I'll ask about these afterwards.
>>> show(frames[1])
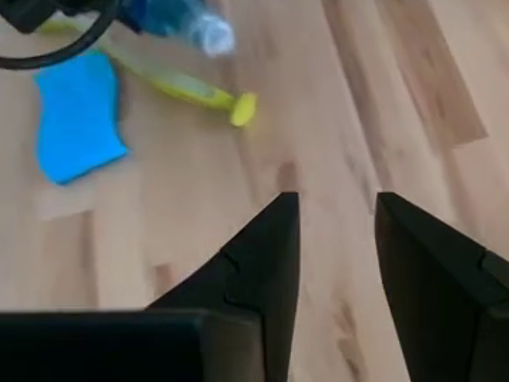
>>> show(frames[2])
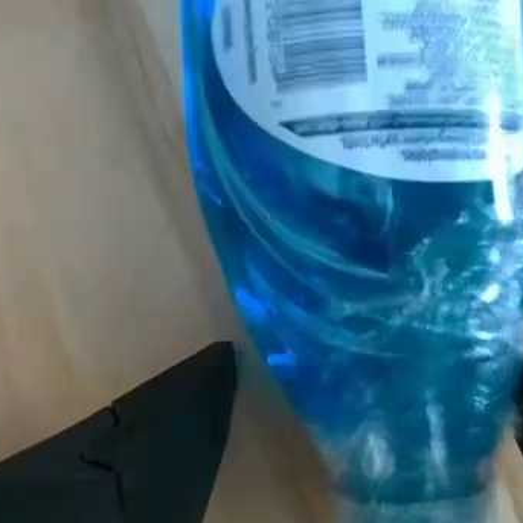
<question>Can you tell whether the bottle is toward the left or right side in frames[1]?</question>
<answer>left</answer>
